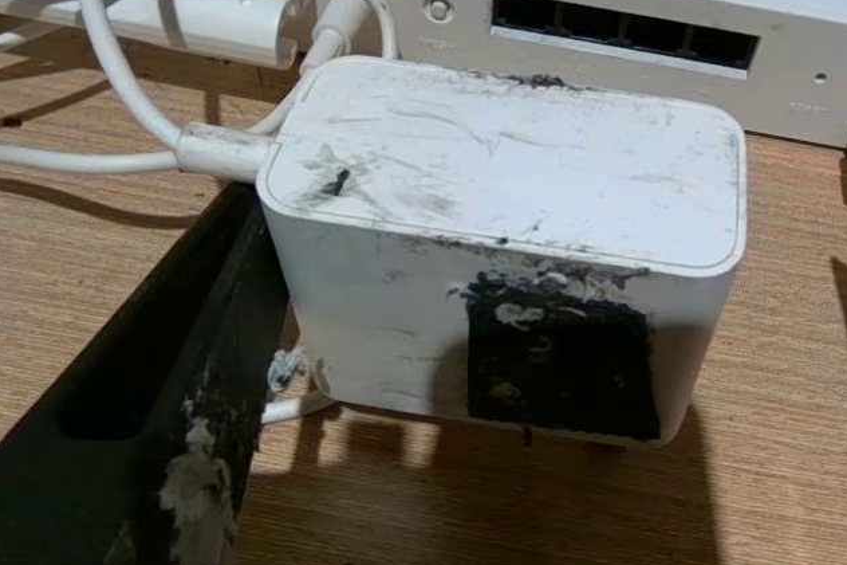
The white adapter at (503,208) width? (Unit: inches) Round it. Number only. 2
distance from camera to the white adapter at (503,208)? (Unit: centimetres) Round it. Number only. 9
